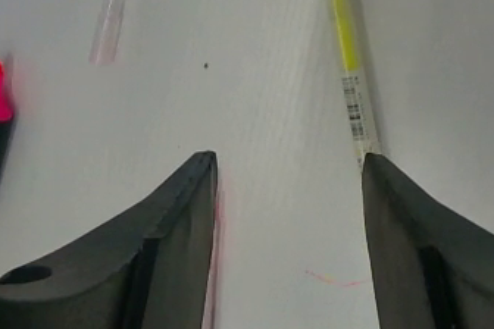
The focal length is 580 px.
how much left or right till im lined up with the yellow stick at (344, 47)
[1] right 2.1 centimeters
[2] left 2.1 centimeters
[1]
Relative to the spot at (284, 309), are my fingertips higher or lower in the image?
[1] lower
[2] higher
[2]
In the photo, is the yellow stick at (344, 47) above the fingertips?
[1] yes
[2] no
[1]
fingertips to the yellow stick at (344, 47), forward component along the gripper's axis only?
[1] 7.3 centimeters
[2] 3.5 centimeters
[1]
